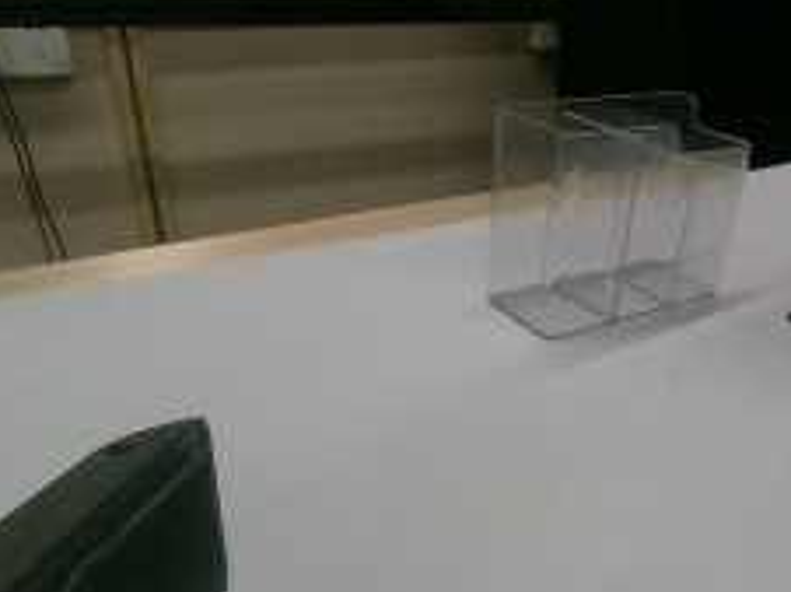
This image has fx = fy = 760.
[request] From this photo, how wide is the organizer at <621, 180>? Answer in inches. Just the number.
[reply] 5.1
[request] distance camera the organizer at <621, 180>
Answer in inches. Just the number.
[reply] 13.6
